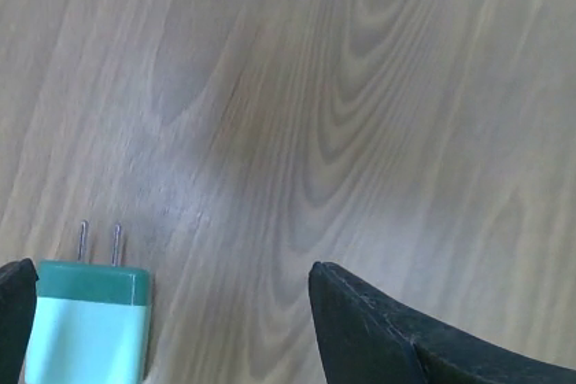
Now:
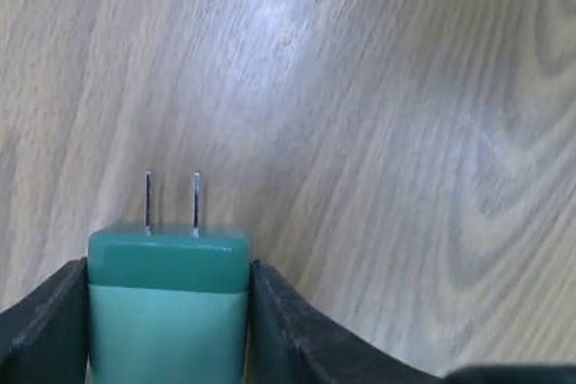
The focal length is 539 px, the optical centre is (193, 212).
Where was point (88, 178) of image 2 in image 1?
[18, 234]
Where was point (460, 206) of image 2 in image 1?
[278, 248]
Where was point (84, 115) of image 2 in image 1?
[17, 189]
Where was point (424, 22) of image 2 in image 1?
[248, 128]
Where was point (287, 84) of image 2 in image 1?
[160, 167]
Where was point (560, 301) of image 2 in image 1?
hidden
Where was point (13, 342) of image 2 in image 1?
on the gripper
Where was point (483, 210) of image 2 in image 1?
[294, 251]
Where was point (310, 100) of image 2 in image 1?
[176, 178]
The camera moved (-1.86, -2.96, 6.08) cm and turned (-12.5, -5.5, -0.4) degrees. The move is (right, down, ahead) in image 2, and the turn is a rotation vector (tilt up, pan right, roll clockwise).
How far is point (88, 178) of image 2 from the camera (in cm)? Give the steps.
Same point in image 1: (18, 234)
Lens distortion: small
With the camera's turn undone = (18, 234) rotated by (12.5, 5.5, 0.4) degrees = (72, 115)
Parallax in y = 115 - 178 = -63 px
Pixels from centre = 115 - 212 = -97 px
Depth = (focal length * move down - pixels from centre * move ahead) / parallax = (539 * (-2.96) - (-97) * 6.08) / (-63) = (-1595.44 - (-589.76)) / (-63) = -1005.68 / (-63) = 16.0 cm
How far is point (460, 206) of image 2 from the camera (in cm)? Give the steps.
Same point in image 1: (278, 248)
Lens distortion: small
With the camera's turn undone = (278, 248) rotated by (12.5, 5.5, 0.4) degrees = (333, 130)
Parallax in x = 333 - 460 = -127 px
Pixels from centre = 333 - 193 = 140 px
Depth = (focal length * move right - pixels from centre * move ahead) / parallax = (539 * (-1.86) - 140 * 6.08) / (-127) = (-1002.54 - 851.2) / (-127) = -1853.74 / (-127) = 14.6 cm
